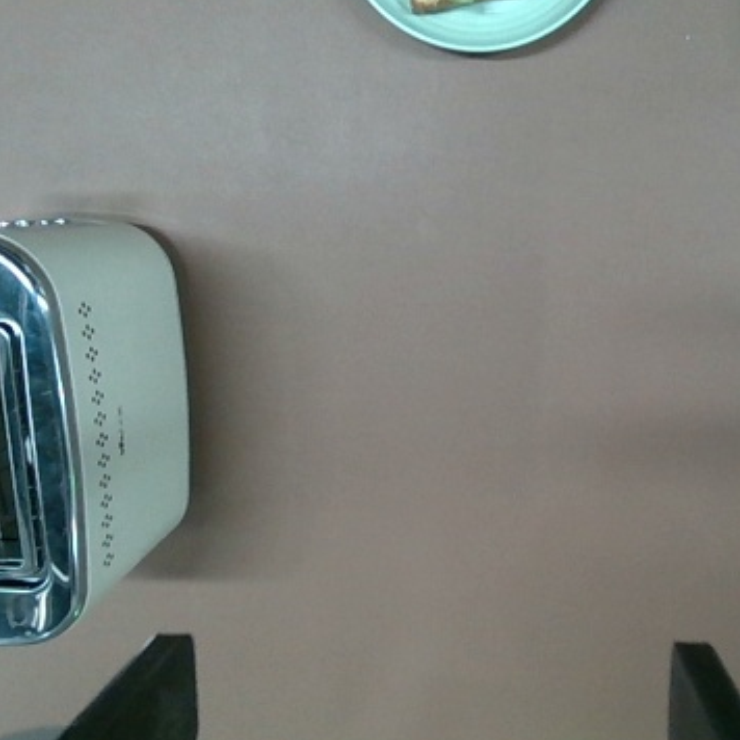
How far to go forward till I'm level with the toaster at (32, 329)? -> about 0.282 meters
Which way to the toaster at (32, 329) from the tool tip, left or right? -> left
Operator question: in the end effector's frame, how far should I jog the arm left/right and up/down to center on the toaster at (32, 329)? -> left 0.239 meters and up 0.066 meters
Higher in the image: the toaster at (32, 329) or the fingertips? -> the toaster at (32, 329)
